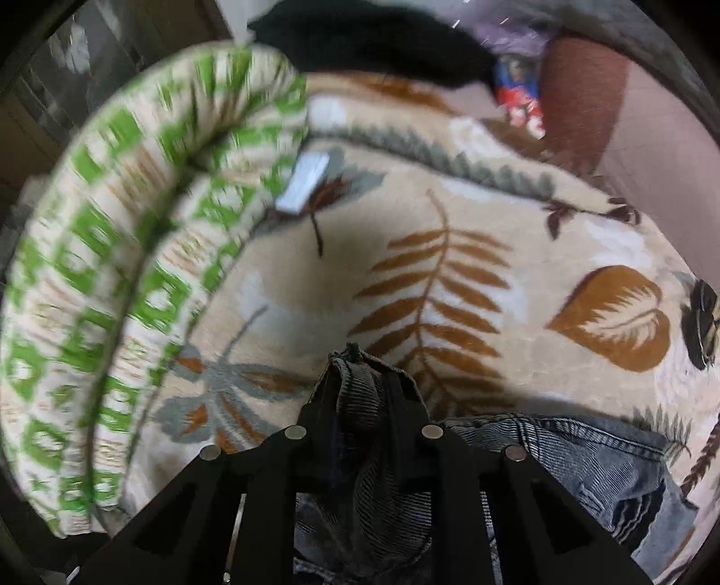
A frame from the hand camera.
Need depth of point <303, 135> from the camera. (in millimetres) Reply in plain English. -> It's roughly 202 millimeters from the lens.
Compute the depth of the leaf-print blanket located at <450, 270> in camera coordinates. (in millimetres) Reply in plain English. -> It's roughly 187 millimeters from the lens.
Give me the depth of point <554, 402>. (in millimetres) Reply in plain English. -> I'd say 149 millimeters.
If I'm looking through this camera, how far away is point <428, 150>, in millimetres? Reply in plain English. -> I'd say 203 millimeters.
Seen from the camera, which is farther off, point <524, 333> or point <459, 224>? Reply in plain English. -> Point <459, 224> lies farther out.
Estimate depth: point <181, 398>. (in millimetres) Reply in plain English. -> 175 millimeters.
